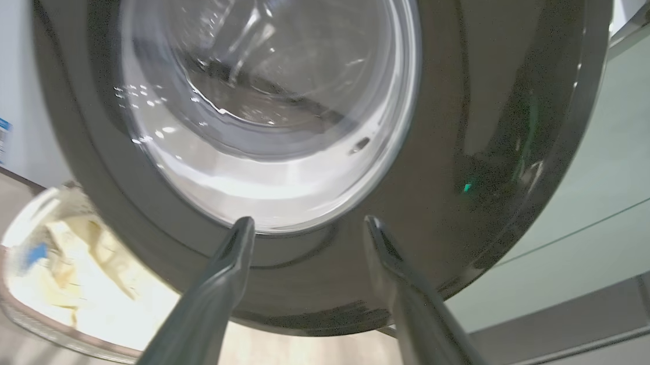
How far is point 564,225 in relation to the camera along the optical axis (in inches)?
23.54

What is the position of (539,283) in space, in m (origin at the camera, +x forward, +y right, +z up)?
(0.779, 0.582, -0.276)

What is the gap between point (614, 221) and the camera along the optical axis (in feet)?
1.963

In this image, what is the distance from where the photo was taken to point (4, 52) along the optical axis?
29.8cm

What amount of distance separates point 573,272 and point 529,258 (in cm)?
18.1

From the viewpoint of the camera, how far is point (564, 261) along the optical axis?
703 mm

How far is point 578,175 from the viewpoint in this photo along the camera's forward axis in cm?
49.6

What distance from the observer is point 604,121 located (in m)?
0.418

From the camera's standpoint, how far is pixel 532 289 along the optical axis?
796 millimetres

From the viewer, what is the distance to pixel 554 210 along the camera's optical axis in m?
0.558

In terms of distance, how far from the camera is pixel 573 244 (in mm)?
654

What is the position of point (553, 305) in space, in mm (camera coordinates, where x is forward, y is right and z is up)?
(888, 709, -384)

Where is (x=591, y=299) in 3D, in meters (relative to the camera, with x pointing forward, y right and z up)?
(0.841, 0.791, -0.346)

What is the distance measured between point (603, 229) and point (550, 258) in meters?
0.126

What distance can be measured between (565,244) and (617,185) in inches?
7.57

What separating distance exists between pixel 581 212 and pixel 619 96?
274 mm
